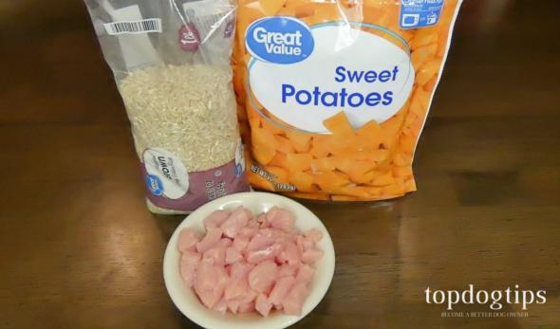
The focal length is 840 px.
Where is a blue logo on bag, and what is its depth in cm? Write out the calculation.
Position in the image: (279, 40)
Edges: (245, 37), (314, 43)
Apparent size = √((314 − 245)² + (43 − 37)²) = 69 px
Real size ≈ 6.2 cm
Depth = focal length × real size ÷ apparent size = 840 × 6.2 ÷ 69 = 75.5 cm
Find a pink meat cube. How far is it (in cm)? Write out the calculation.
Position in the image: (210, 283)
Edges: (209, 307), (211, 264)
Apparent size = √((211 − 209)² + (307 − 264)²) = 43 px
Real size ≈ 3.7 cm
Depth = focal length × real size ÷ apparent size = 840 × 3.7 ÷ 43 = 72.3 cm
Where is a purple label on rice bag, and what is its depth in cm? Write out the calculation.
Position in the image: (193, 185)
Edges: (145, 186), (248, 183)
Apparent size = √((248 − 145)² + (186 − 183)²) = 103 px
Real size ≈ 9.9 cm
Depth = focal length × real size ÷ apparent size = 840 × 9.9 ÷ 103 = 80.7 cm
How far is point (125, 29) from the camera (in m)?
0.74
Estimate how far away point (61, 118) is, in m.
0.93
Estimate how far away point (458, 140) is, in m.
0.91
